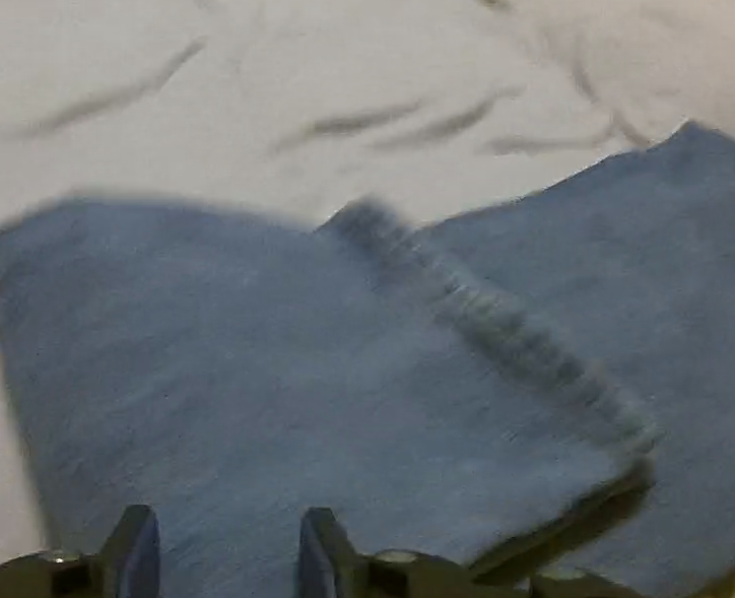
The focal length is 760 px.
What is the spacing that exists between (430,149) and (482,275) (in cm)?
18.8

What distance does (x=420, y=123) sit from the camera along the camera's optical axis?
1.643 ft

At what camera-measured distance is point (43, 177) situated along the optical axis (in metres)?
0.36

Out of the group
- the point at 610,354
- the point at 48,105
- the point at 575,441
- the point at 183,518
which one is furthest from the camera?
the point at 48,105

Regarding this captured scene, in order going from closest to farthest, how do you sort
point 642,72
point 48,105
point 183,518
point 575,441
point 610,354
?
point 183,518, point 575,441, point 610,354, point 48,105, point 642,72

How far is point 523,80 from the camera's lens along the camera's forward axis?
601 millimetres

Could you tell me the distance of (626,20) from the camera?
2.217 feet

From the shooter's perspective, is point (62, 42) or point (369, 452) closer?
point (369, 452)

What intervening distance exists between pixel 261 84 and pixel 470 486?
38.7cm

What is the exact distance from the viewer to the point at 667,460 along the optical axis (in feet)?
0.83

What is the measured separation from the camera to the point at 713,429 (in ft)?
0.90

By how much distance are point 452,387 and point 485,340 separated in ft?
0.07

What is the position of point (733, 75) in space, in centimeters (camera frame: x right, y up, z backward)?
(35.1, 21.0, -63.1)

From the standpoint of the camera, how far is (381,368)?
0.21 meters

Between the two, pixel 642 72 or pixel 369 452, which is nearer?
pixel 369 452

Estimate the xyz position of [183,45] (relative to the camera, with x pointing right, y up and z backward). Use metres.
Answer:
(-0.132, 0.191, -0.528)

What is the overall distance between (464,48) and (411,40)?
4.7 cm

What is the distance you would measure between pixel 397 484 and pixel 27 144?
0.31 meters

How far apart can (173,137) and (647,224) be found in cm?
26.7

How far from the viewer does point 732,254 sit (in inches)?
15.24

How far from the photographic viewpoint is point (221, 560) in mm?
149

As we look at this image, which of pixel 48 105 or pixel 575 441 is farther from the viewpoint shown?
pixel 48 105

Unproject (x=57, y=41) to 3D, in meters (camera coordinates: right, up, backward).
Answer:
(-0.220, 0.193, -0.497)
